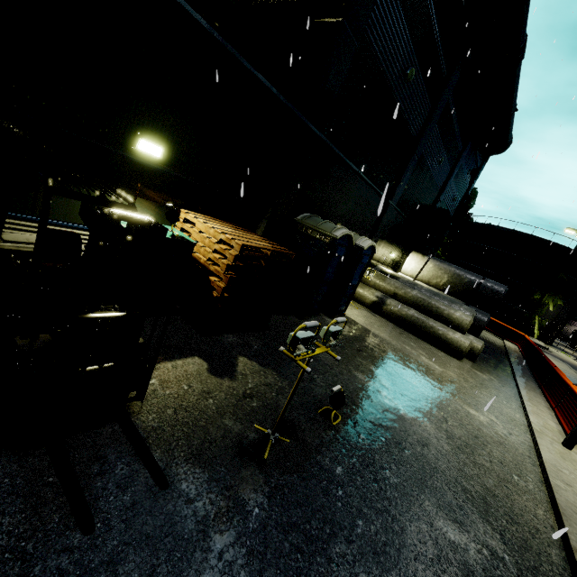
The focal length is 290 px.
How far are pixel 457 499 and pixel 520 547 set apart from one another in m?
0.81

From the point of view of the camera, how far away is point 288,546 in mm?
2701

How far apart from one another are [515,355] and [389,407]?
1733 centimetres

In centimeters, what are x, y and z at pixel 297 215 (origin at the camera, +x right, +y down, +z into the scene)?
(32, -247, 968)

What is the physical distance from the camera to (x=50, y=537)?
2109 millimetres

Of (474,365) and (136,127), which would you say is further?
(474,365)

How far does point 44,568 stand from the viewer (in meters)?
1.96

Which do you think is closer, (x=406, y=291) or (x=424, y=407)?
(x=424, y=407)

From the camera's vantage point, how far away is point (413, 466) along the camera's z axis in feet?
14.7

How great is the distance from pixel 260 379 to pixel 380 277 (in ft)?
35.7

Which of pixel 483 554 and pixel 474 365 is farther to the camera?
pixel 474 365

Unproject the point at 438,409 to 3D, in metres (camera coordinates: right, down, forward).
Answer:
(3.51, 2.84, 6.75)

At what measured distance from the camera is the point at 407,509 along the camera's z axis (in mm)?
3662

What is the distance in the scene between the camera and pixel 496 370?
13.0 meters

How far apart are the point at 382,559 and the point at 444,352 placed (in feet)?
35.2

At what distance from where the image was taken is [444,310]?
12672mm

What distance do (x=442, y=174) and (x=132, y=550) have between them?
73.2ft

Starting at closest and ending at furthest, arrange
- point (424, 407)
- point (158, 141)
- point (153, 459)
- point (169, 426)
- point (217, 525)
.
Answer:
1. point (217, 525)
2. point (153, 459)
3. point (169, 426)
4. point (158, 141)
5. point (424, 407)

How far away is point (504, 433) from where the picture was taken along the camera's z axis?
23.0 ft

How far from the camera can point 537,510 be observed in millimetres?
4707

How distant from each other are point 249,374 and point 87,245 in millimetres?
3389

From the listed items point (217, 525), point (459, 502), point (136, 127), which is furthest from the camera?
point (136, 127)

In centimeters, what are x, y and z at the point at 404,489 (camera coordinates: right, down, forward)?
(159, 276, 396)
